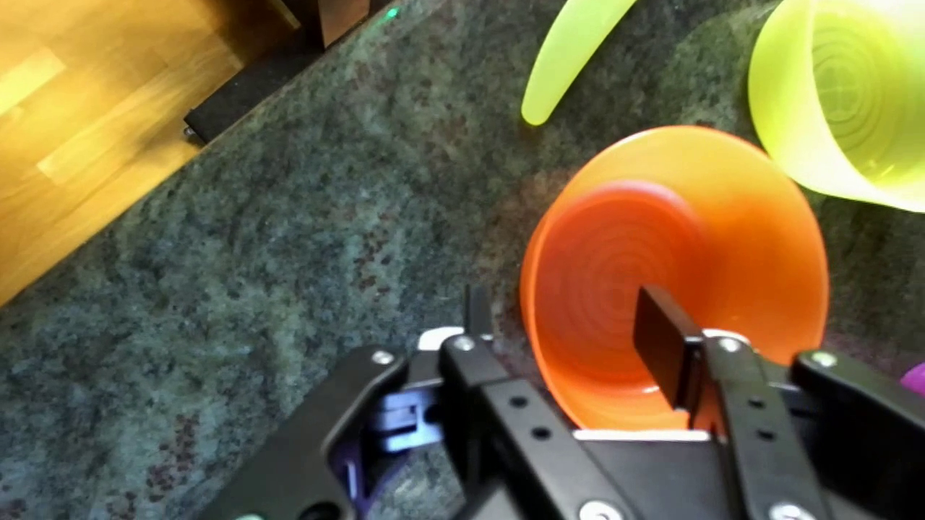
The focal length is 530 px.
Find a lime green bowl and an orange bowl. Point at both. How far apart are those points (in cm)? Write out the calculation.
Lime green bowl: pixel (836, 71), depth: about 24.8 cm
Orange bowl: pixel (679, 215), depth: about 22.7 cm
Offset across the image: about 10.8 cm
Depth offset = 24.8 - 22.7 = 2.1 cm
Distance = sqrt(offset across the image^2 + depth offset^2) = sqrt(10.8^2 + 2.1^2) = 11.0 cm
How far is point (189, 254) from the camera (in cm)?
19.6
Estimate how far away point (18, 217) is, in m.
0.969
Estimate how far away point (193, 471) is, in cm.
19.9
